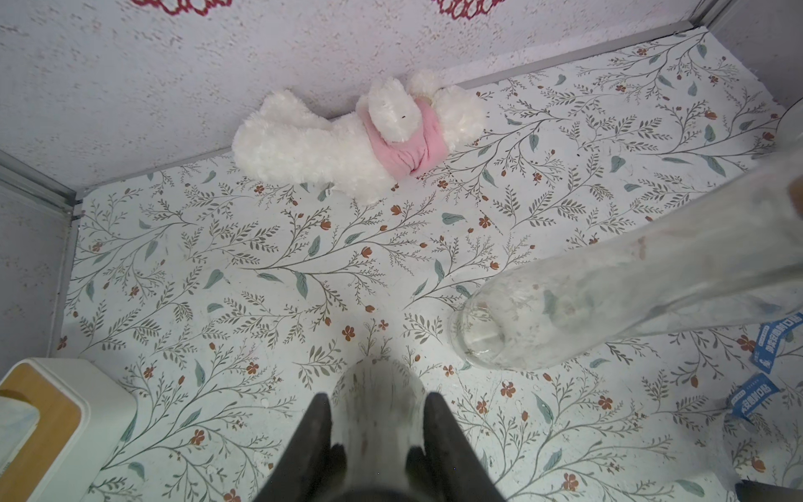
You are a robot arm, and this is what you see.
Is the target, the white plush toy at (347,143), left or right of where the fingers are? left
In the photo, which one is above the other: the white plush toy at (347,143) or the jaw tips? the white plush toy at (347,143)
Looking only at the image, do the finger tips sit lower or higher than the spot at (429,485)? higher
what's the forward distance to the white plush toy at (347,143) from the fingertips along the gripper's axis 28.3 cm
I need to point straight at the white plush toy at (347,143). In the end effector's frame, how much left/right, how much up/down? 4.1 cm left, 4.1 cm up
